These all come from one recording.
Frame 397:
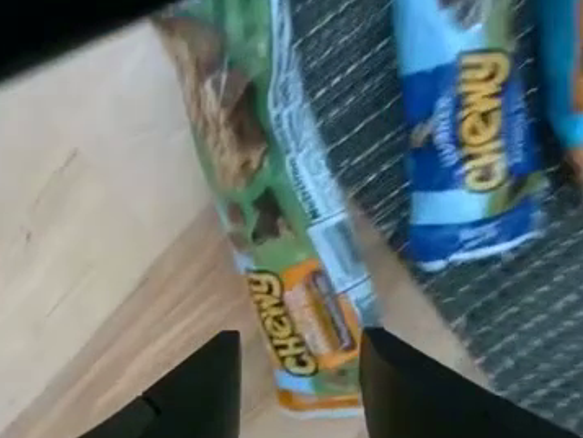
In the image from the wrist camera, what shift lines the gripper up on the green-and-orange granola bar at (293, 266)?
Left 0.001 metres, up 0.005 metres.

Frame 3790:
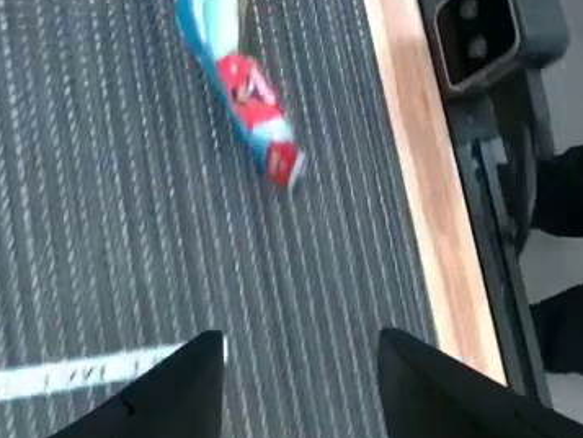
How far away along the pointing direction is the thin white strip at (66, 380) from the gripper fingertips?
0.081 metres.

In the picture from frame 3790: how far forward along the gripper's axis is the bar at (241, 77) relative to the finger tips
0.124 metres.

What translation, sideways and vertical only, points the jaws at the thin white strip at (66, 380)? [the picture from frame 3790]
Left 0.085 metres, down 0.058 metres.

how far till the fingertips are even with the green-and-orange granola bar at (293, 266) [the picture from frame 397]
0.038 metres.

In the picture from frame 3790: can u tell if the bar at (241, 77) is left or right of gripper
Left.

